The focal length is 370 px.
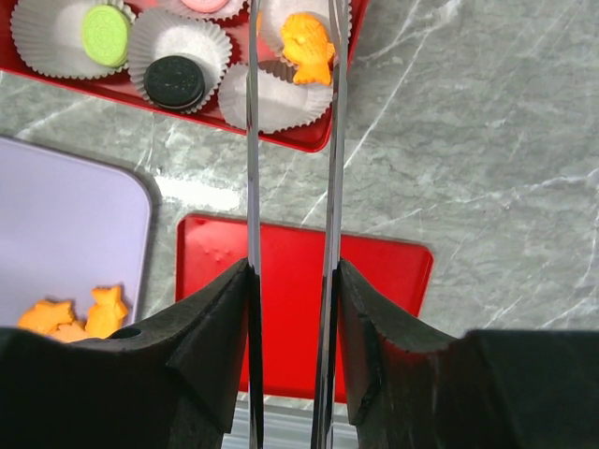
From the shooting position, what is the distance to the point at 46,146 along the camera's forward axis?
12.91 inches

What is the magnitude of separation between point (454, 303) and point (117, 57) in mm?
384

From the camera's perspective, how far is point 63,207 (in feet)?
1.128

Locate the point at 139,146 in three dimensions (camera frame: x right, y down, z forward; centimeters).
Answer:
(-14.9, -6.8, 32.8)

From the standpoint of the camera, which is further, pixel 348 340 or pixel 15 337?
pixel 348 340

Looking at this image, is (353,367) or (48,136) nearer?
(353,367)

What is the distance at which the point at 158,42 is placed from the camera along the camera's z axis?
0.945ft

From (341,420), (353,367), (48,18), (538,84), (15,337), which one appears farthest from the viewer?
(341,420)

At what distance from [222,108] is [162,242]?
14.7 cm

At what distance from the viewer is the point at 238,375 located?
0.120m

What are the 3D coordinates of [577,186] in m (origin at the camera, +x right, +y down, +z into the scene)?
(0.254, -0.034, 0.342)

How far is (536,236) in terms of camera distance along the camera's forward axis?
35.9 centimetres

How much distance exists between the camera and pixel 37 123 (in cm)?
32.1

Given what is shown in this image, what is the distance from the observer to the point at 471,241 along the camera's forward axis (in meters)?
0.360

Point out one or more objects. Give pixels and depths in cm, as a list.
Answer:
- orange fish-shaped cookie (307, 44): 27.5 cm
- empty cup (275, 98): 31.0 cm

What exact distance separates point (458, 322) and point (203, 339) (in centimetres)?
36.9

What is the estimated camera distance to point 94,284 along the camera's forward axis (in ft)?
1.218

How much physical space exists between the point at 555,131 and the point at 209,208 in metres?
0.322
